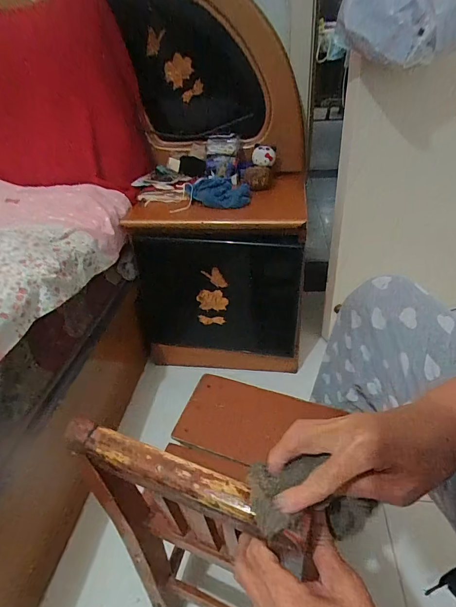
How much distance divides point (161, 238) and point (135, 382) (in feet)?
1.529

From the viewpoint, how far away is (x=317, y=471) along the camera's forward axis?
268mm

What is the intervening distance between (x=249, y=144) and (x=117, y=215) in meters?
0.413

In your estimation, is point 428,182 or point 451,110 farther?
point 428,182

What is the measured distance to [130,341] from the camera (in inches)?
41.18

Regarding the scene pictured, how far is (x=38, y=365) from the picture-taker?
65.9 centimetres

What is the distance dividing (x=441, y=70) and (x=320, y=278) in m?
0.791

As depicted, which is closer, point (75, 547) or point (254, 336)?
point (75, 547)

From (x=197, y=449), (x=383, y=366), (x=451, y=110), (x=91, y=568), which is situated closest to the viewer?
(x=383, y=366)

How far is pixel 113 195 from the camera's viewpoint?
34.49 inches

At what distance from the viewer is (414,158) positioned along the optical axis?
3.135 feet

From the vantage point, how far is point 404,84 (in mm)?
716

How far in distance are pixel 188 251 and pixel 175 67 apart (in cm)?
46.3

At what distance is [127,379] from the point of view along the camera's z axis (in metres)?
1.087

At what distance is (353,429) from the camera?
0.268 m

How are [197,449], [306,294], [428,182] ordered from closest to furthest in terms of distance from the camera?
[197,449]
[428,182]
[306,294]

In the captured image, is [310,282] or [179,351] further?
[310,282]

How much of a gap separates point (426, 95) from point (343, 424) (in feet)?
2.617

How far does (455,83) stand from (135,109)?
738mm

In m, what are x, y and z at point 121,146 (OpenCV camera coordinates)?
(-0.283, -0.417, 0.979)

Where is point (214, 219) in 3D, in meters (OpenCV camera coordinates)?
(-0.032, -0.192, 0.839)

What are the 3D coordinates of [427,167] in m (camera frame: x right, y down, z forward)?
(0.539, -0.368, 0.994)

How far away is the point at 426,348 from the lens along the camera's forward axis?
0.466 m
